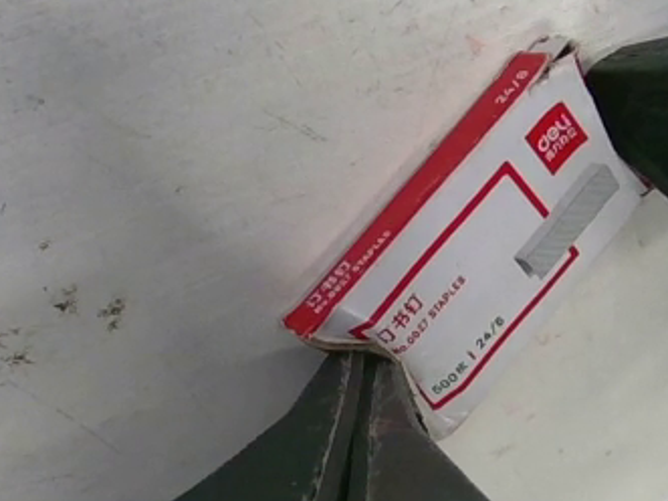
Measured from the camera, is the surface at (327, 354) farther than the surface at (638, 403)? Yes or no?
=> no
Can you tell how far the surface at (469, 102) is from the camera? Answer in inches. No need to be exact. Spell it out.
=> six inches
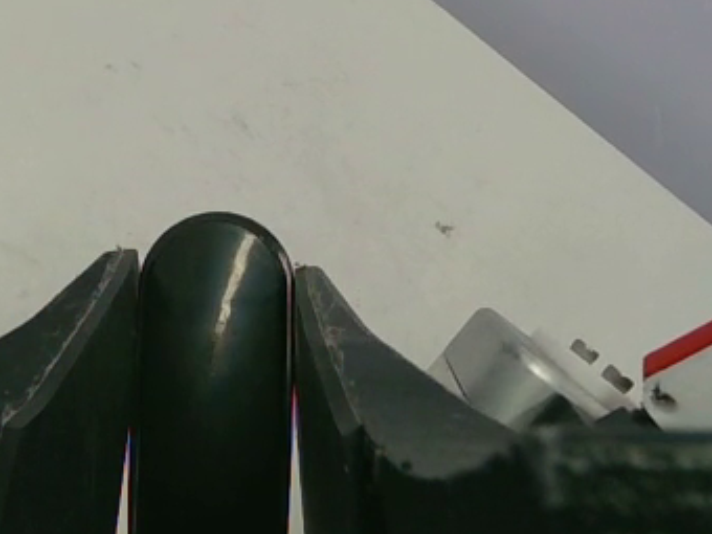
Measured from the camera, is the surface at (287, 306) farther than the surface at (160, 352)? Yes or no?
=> yes
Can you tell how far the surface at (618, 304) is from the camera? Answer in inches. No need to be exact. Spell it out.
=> twenty-one inches
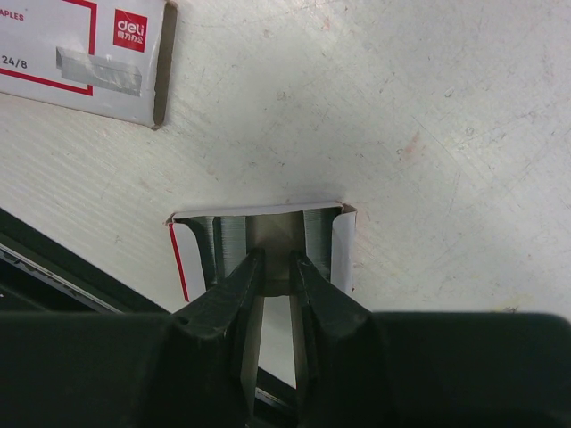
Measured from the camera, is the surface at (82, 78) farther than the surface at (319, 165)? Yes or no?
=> no
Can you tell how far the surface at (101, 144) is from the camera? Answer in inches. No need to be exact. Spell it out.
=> five inches
